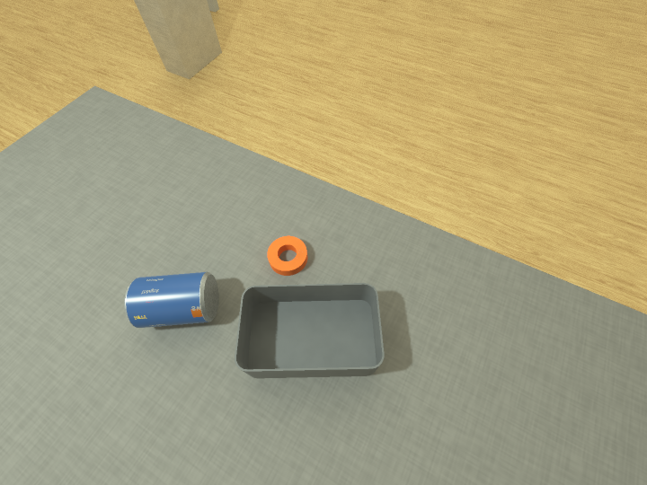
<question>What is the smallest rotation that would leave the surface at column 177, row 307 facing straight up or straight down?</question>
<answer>around 40°</answer>
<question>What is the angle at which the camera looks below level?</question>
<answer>around 60°</answer>
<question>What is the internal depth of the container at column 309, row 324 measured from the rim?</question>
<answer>around 6.4 cm</answer>
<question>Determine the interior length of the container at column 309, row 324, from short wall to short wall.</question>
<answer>around 18.5 cm</answer>
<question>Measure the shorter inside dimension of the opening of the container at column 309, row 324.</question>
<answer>around 11.0 cm</answer>
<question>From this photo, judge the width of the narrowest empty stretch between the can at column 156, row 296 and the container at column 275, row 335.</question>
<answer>around 5.1 cm</answer>
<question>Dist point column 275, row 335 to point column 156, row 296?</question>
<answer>around 17.5 cm</answer>
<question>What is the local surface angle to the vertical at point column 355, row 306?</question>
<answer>around 90°</answer>
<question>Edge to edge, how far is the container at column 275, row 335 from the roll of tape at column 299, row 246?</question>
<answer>around 4.3 cm</answer>
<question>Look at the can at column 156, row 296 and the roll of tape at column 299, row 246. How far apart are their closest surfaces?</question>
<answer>around 8.7 cm</answer>
